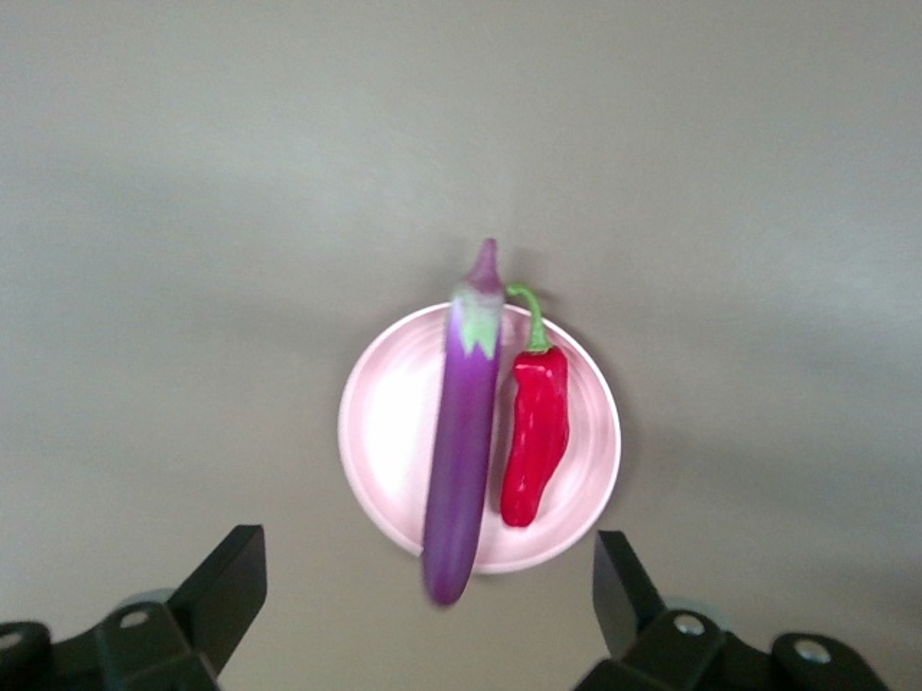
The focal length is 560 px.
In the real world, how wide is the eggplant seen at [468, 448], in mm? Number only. 35
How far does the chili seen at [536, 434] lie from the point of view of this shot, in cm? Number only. 36.8
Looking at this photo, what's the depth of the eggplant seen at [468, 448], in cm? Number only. 36.1
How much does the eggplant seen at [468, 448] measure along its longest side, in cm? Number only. 24.9
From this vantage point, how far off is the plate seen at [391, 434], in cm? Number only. 42.0
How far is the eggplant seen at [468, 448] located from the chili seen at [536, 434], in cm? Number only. 4.6
